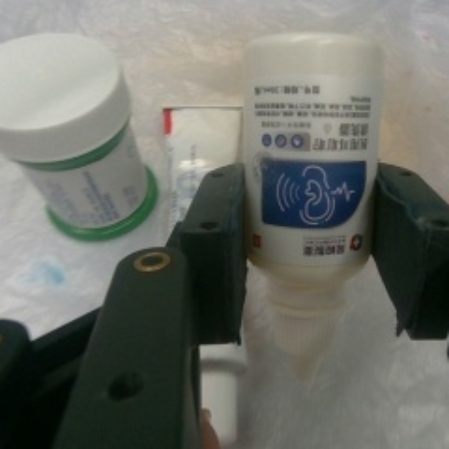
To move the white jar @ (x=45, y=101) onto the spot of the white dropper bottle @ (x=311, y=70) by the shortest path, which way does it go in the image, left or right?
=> Right.
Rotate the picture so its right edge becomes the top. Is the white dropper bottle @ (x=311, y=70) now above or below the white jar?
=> Above.
